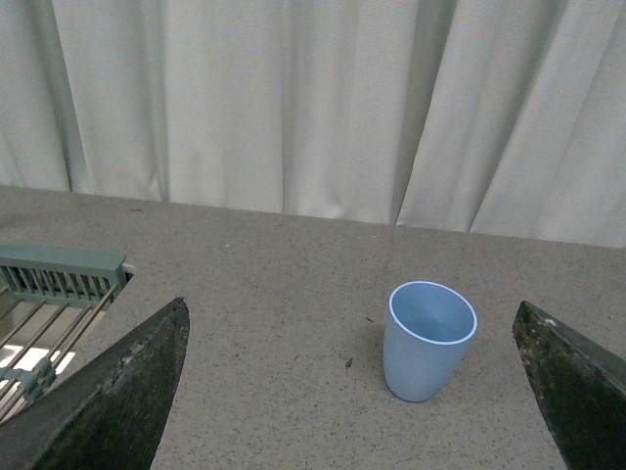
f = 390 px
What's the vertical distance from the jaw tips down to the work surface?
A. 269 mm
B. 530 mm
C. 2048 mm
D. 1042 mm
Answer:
A
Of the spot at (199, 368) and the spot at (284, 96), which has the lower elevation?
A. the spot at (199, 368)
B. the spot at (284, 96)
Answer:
A
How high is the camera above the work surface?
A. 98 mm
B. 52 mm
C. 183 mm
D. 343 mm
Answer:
D
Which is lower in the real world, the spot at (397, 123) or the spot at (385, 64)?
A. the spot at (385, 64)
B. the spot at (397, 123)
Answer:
B
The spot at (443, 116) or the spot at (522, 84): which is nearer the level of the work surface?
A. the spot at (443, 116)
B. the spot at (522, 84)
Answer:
A
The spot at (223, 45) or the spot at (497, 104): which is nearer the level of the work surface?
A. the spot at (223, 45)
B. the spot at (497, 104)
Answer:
B
